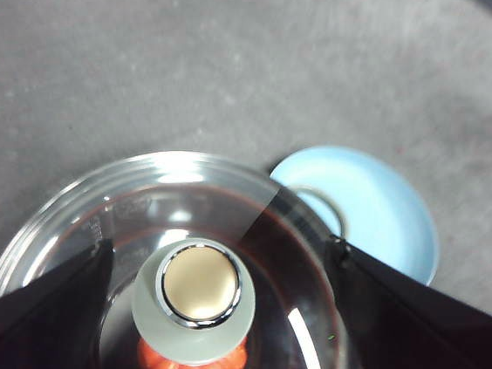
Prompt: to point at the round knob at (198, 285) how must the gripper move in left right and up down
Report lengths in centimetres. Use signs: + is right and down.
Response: [-1.1, 5.7]

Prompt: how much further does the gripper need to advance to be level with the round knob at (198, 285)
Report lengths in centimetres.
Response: 5.7

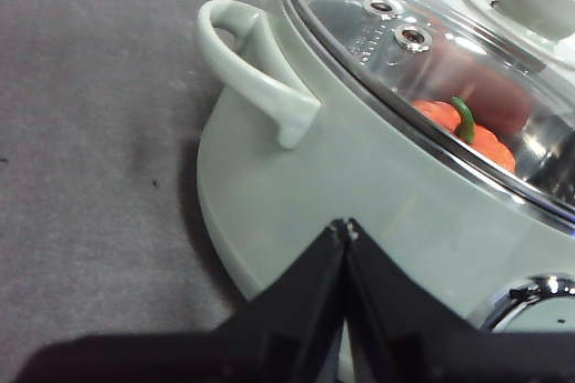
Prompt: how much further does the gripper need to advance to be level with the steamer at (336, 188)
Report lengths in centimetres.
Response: 5.7

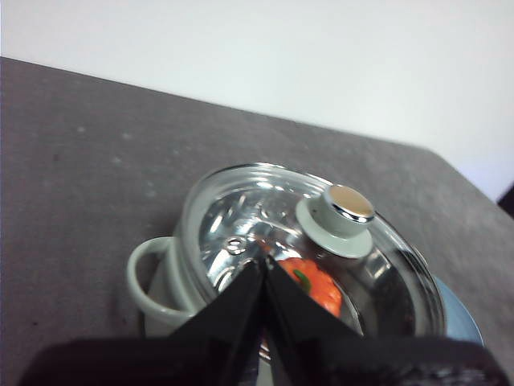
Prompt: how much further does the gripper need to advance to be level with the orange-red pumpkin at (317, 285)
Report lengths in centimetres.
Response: 16.6

